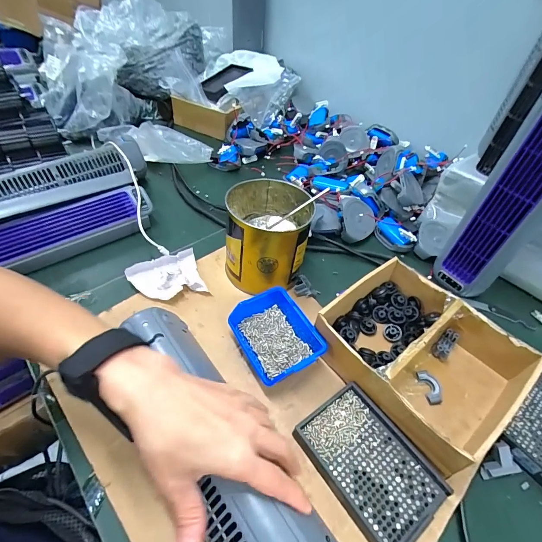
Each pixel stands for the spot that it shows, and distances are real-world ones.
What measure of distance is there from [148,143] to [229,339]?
457 millimetres

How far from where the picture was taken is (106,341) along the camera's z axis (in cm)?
23.8

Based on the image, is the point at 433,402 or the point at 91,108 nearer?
the point at 433,402

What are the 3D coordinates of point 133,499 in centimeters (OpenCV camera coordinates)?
(-12.9, 21.3, 30.0)

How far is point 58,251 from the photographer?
0.48m

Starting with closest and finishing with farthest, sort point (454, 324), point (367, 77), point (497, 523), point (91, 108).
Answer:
point (497, 523), point (454, 324), point (91, 108), point (367, 77)

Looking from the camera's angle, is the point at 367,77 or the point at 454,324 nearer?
the point at 454,324

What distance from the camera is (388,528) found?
291 millimetres

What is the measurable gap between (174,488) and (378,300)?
33.7 centimetres

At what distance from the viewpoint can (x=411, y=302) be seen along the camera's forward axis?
0.45m

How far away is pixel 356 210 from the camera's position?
1.838 feet

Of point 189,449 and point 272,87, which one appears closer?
point 189,449

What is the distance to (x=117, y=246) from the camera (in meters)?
0.51

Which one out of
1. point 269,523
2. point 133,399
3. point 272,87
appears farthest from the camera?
point 272,87

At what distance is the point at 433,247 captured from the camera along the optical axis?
21.68 inches

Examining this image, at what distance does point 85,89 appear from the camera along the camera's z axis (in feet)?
2.09

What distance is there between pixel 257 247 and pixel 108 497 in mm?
300

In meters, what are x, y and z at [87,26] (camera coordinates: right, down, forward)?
(-0.419, -0.558, 0.734)

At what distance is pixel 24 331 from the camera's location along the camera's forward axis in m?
0.24

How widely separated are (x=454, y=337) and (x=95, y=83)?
30.70 inches

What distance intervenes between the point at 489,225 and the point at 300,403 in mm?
337

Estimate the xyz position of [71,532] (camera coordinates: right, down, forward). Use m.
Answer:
(-0.203, 0.266, 0.328)

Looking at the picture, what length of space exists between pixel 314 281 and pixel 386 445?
246 mm
